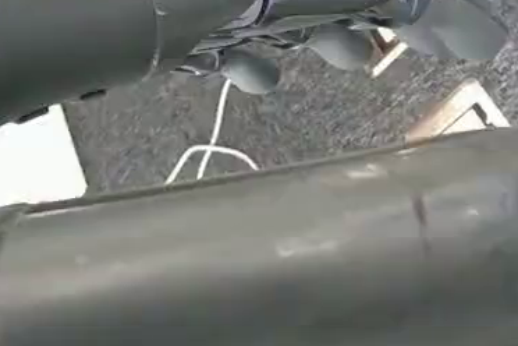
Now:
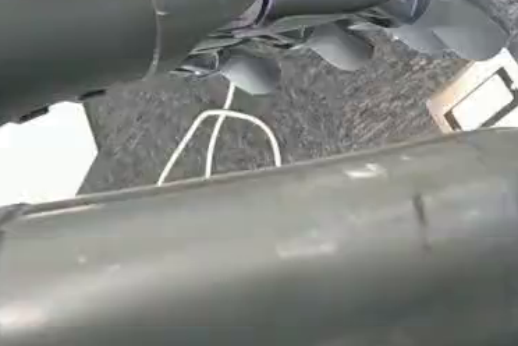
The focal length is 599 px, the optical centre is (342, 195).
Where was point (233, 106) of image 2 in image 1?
[220, 139]
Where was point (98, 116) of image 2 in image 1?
[87, 152]
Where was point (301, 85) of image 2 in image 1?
[285, 121]
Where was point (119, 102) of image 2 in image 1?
[108, 138]
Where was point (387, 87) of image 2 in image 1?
[368, 121]
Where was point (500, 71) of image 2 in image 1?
[475, 107]
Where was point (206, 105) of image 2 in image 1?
[193, 141]
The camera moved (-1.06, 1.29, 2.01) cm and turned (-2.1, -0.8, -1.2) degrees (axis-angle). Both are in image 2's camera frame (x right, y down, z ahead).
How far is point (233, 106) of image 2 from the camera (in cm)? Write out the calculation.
Match in image 1: (220, 139)
Lens distortion: small
Without the rotation = (220, 139) rotated by (2.1, 0.8, 1.2) degrees = (230, 114)
Shift in y = 114 - 106 = 8 px, too small to triangulate
Estimated depth ≈ 91.0 cm
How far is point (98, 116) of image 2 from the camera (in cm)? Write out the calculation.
Match in image 1: (87, 152)
Lens distortion: small
Without the rotation = (87, 152) rotated by (2.1, 0.8, 1.2) degrees = (97, 125)
Shift in y = 125 - 116 = 9 px, too small to triangulate
Estimated depth ≈ 110.0 cm
